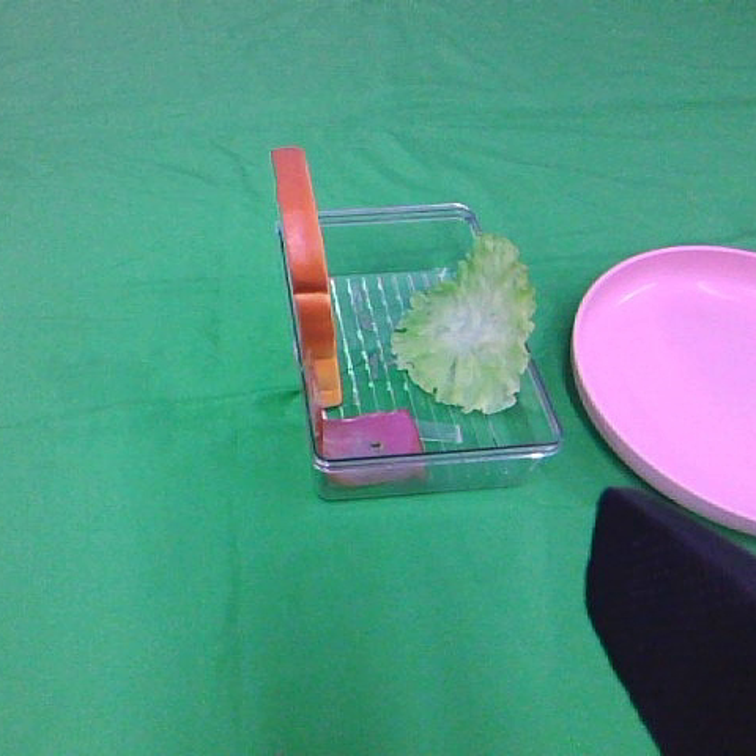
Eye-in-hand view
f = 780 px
**Is the lettuce near (463, 329) to the gripper's left or to its right?
1: left
2: right**
2

**Tell me how much farther the gripper must advance to line up with the lettuce near (463, 329).
1: 253 millimeters
2: 362 millimeters**
2

